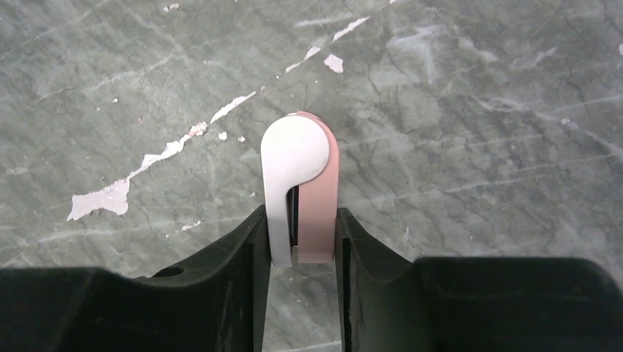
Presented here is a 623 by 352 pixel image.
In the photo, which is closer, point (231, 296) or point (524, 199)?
point (231, 296)

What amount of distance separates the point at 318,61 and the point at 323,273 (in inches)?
4.00

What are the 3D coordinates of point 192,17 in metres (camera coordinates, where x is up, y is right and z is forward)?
(0.068, -0.054, 0.137)

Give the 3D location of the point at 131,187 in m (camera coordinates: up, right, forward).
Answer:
(-0.006, -0.091, 0.154)

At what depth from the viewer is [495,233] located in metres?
0.15

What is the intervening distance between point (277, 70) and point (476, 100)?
0.09m

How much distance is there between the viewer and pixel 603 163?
0.470 feet

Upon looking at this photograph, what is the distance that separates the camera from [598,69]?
0.443 ft

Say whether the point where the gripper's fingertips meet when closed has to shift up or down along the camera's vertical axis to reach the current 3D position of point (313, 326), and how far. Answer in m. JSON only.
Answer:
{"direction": "down", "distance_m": 0.061}

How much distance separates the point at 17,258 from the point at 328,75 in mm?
185

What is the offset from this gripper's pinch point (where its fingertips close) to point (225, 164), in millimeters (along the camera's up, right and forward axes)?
(23, -37, 1)

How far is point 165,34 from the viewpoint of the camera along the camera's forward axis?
13.9 centimetres

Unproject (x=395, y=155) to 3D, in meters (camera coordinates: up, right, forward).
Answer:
(0.009, 0.036, 0.146)

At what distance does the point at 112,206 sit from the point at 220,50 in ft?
0.30

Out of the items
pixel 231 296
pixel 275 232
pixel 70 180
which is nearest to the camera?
pixel 231 296

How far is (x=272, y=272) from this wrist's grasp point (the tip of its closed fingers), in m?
0.04

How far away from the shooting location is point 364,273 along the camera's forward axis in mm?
71

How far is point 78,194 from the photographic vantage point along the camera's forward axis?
0.512 ft

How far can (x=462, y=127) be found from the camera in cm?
14.2

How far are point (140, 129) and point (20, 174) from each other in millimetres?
67

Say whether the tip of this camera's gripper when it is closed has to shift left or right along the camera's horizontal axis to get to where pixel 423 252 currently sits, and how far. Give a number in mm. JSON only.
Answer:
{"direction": "right", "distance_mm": 58}

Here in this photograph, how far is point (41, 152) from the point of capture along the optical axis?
15.2cm

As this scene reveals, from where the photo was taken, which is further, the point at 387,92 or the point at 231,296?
the point at 387,92

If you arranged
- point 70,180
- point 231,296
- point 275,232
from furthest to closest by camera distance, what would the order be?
point 70,180 > point 275,232 > point 231,296

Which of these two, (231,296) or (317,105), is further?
(317,105)

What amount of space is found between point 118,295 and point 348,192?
11.7 cm

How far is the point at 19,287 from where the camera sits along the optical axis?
3.2 centimetres
